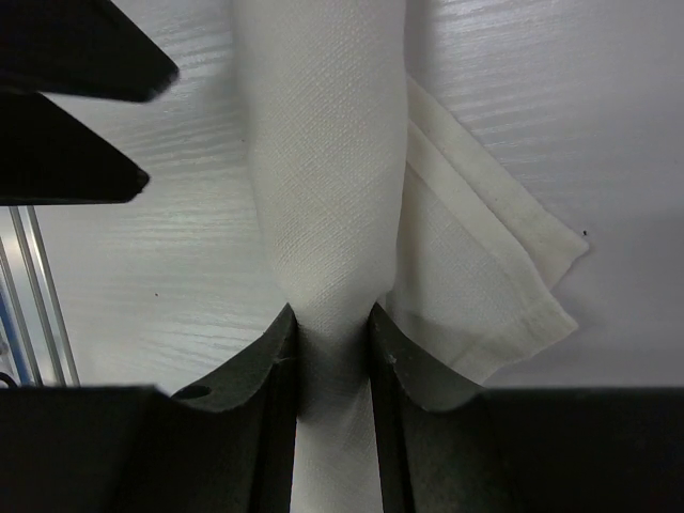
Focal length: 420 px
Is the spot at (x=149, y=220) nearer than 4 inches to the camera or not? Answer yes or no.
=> no
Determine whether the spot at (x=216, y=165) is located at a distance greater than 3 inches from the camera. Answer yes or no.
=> yes
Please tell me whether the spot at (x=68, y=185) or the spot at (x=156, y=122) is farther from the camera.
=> the spot at (x=156, y=122)
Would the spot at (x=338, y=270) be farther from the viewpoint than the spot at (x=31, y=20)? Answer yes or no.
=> yes
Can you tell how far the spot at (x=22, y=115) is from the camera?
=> 4.9 inches
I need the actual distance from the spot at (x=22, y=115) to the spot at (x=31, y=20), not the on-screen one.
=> 2.4 inches
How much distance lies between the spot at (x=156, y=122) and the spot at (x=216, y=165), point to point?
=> 1.4 inches
